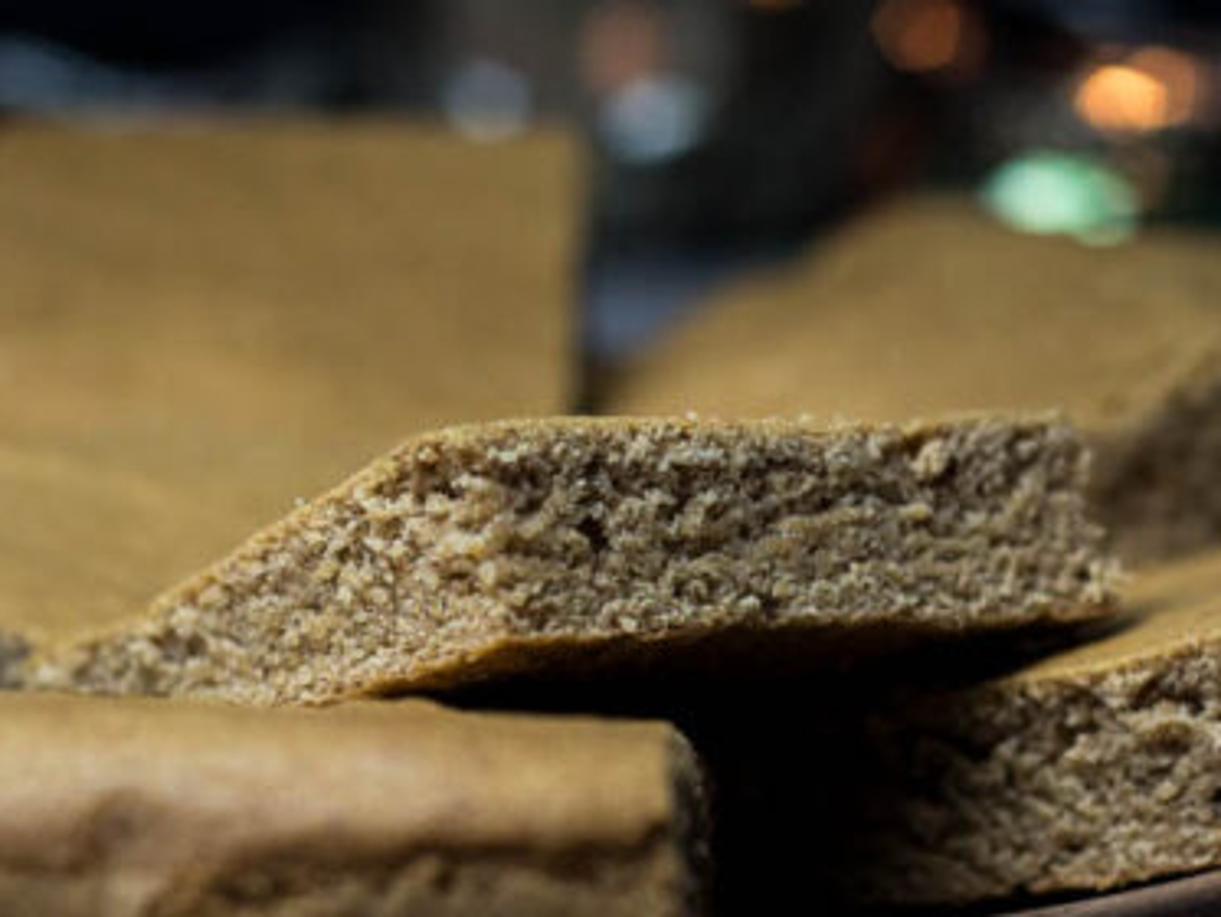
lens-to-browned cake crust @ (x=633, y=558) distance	30.6 cm.
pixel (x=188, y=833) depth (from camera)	27.8 cm.
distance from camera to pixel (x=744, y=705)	32.7 cm.
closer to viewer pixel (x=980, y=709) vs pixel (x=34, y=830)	Pixel (x=34, y=830).
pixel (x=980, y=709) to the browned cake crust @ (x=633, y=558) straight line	3.3 cm.
